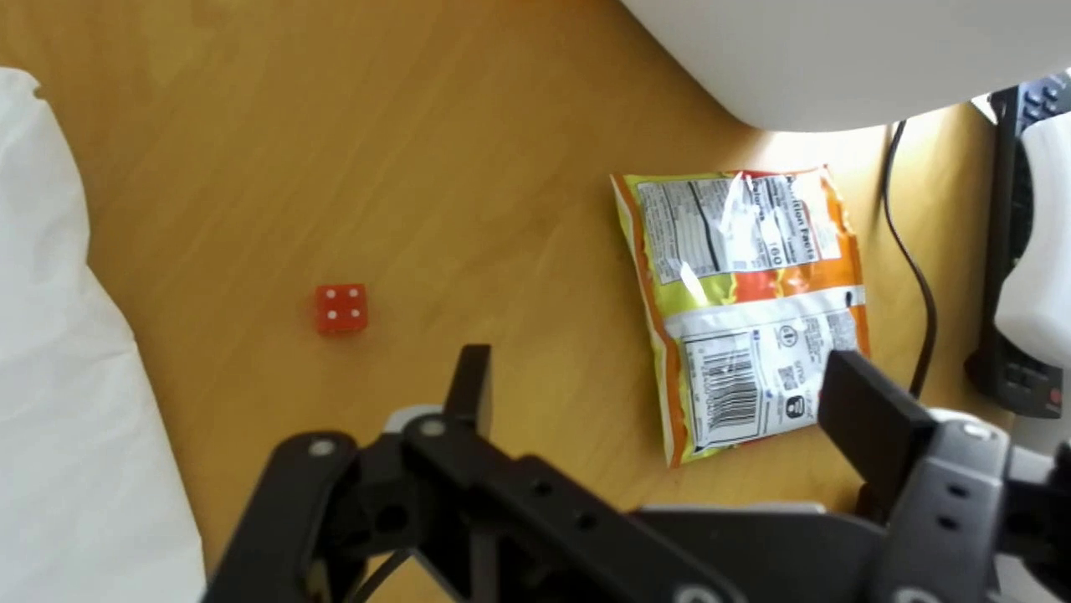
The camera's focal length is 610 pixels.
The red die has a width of 17 mm.
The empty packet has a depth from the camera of 255 mm.
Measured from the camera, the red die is 204 mm away.
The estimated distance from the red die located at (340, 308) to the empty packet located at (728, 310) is 153 mm.
